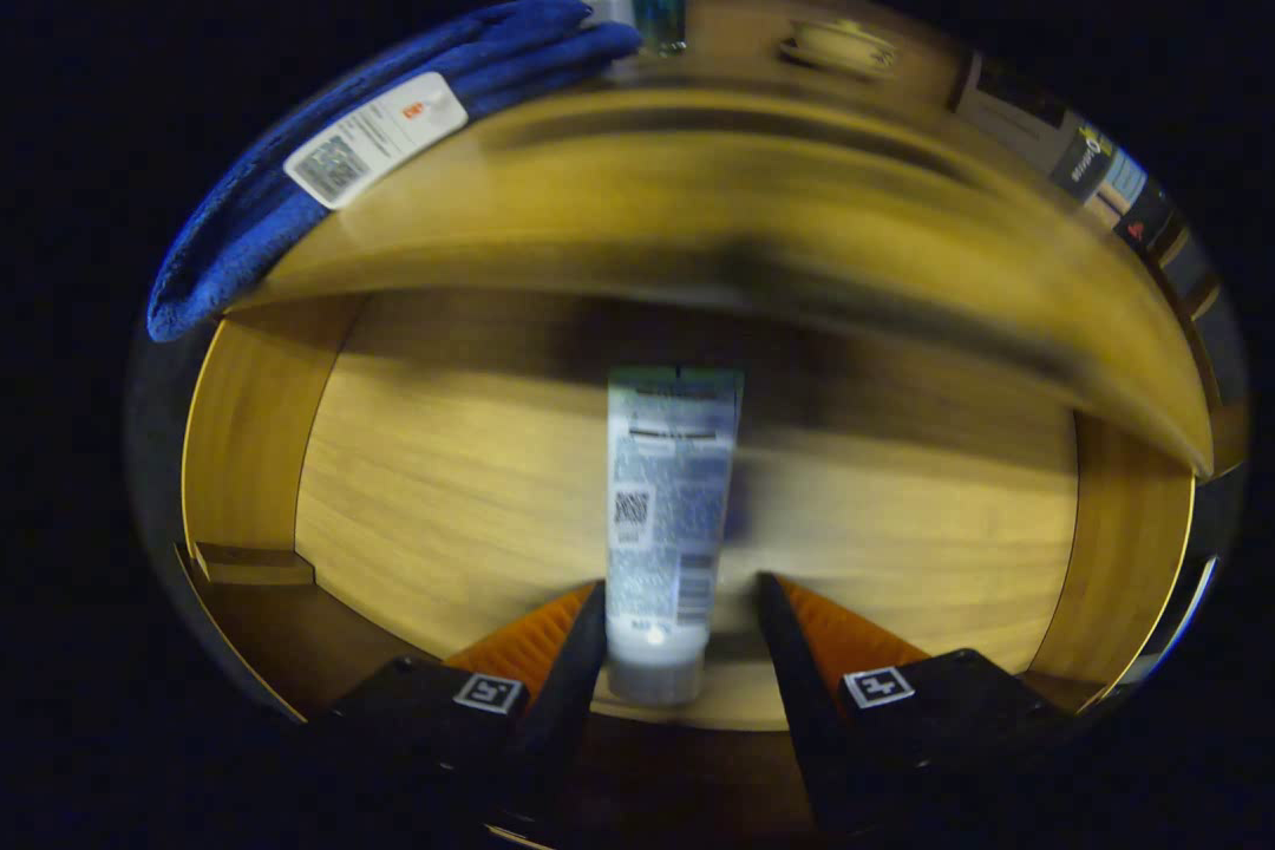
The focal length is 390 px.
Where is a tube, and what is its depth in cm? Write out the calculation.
Position in the image: (667, 520)
Opposite edges: (607, 531), (722, 540)
Apparent size = sqrt((722 - 607)^2 + (540 - 531)^2) = 115 px
Real size: about 3.7 cm
Distance from the camera = focal length * real size / apparent size = 390 * 3.7 / 115 = 12.5 cm
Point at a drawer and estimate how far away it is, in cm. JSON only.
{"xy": [417, 496], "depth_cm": 14.9}
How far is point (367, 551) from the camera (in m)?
0.15
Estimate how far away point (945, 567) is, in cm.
13.9
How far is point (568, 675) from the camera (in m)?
0.08
